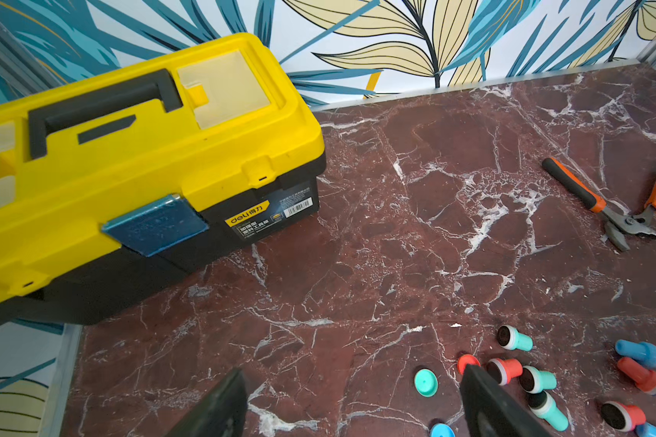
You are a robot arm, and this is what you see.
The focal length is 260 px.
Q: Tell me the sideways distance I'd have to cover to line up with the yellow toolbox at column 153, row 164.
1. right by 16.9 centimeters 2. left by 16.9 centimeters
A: 2
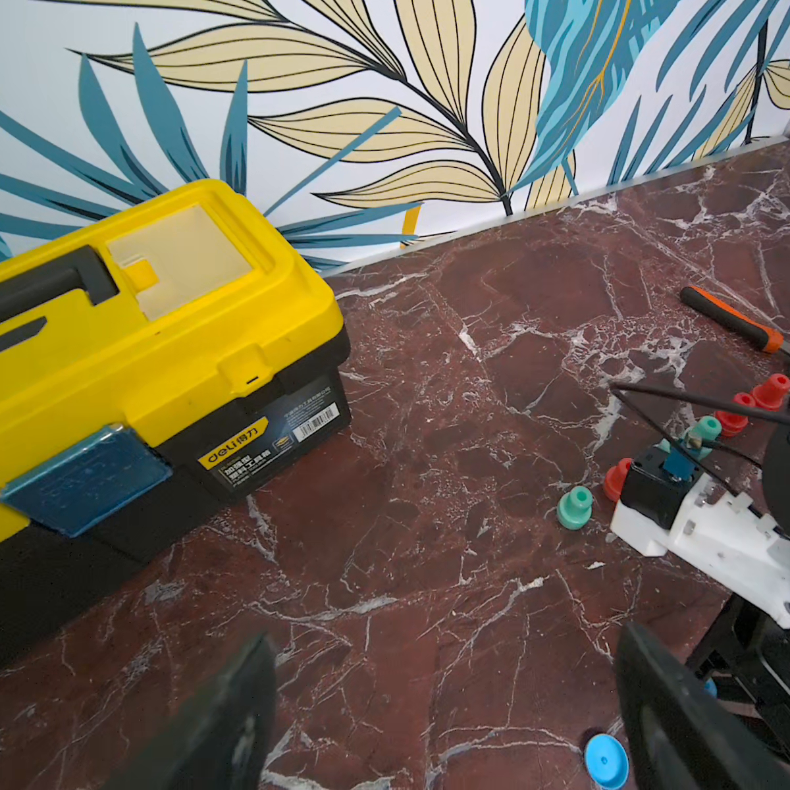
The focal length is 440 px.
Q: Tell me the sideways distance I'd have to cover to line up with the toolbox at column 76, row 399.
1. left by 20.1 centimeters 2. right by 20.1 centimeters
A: 1
